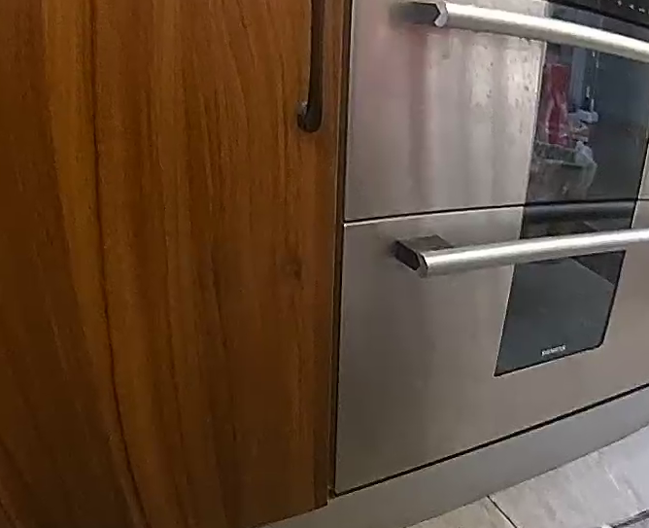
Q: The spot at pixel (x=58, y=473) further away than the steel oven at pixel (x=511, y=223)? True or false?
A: False
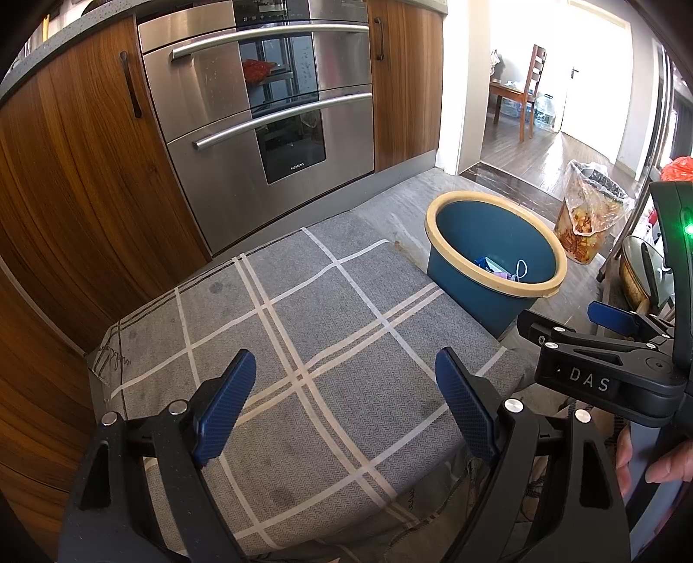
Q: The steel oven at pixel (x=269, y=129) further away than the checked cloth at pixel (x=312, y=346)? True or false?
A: True
